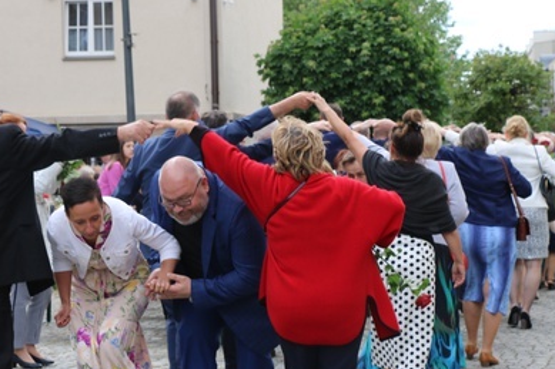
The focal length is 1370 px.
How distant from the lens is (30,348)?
11351 mm

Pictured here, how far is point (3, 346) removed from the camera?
7112 mm

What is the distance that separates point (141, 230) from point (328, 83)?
22851 mm

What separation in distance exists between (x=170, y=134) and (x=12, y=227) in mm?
2060

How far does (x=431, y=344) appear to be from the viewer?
9410mm

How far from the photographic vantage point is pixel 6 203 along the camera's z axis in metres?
7.03

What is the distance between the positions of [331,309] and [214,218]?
0.87 m

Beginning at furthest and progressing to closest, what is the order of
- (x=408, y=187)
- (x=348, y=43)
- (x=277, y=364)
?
(x=348, y=43) > (x=277, y=364) > (x=408, y=187)

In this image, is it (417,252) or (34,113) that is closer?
(417,252)

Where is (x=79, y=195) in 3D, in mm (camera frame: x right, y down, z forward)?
(-1014, 59, 7008)

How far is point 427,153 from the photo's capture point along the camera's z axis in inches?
380

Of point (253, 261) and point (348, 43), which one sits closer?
point (253, 261)

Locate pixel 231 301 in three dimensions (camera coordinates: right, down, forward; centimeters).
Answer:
(-23, 60, 698)

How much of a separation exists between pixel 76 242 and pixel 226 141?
39.3 inches

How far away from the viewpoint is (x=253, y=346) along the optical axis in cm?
712

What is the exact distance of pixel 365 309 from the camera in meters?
6.83

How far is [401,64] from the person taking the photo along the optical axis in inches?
1164

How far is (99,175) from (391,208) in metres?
7.70

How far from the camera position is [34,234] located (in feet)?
23.4

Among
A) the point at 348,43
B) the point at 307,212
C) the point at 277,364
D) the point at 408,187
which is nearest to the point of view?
the point at 307,212

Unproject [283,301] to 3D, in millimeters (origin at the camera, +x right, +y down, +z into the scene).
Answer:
(28, 567, 6600)

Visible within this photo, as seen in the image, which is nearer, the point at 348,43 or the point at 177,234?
the point at 177,234

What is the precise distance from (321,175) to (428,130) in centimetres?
316
